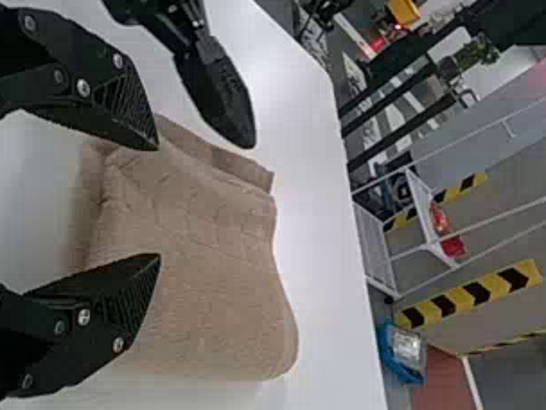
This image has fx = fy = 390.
> Depth reading at the towel seen at <207, 274>? (in centimeters) Just the number.
29.1
> Which is further into the scene, the spot at pixel <324, 8> or the spot at pixel <512, 67>?
spot at pixel <512, 67>
> What depth does the camera see the spot at pixel <220, 117> at? (in centimeters) Just the number.
32.0
> Tell me the distance between the spot at pixel <257, 35> and the towel seen at <207, 274>. (in centimeters) Just the number.
51.3
> camera to the spot at pixel <327, 365> distance pls
(in centimeters) Just the number.
38.9
> Give the depth of the spot at pixel <448, 150> relative to the camera. (in centimeters) Just the number.
245.5
